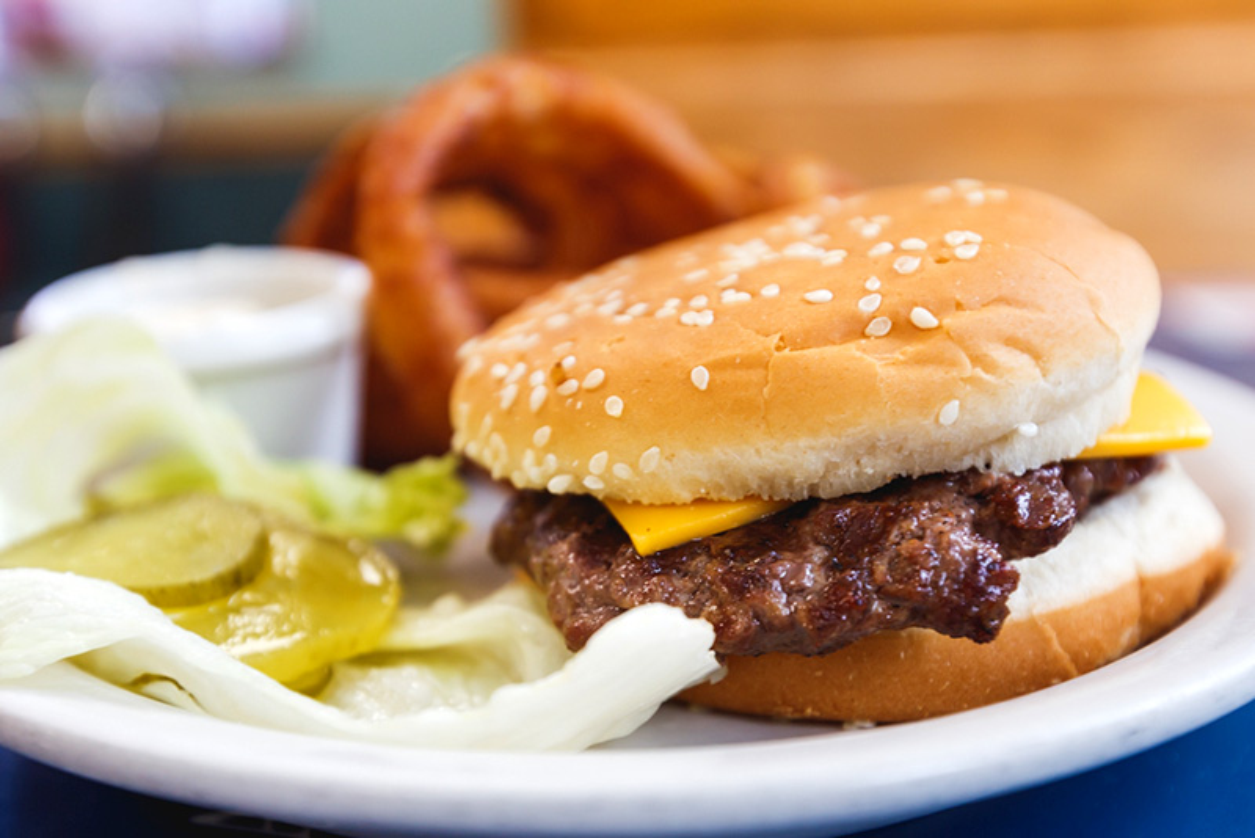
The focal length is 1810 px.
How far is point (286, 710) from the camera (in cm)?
25.2
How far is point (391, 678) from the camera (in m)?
0.280
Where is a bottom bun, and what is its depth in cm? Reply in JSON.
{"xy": [1037, 634], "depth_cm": 25.5}
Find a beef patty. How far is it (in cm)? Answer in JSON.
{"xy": [816, 556], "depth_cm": 25.0}
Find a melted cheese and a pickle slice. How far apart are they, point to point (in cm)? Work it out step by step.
Melted cheese: pixel (1124, 438), depth ≈ 26.1 cm
Pickle slice: pixel (303, 604), depth ≈ 28.0 cm
Gap across the image ≈ 12.5 cm
Depth gap = 28.0 − 26.1 = 1.9 cm
Distance = √(gap across the image² + depth gap²) = √(12.5² + 1.9²) = 12.6 cm
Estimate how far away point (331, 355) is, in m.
0.385
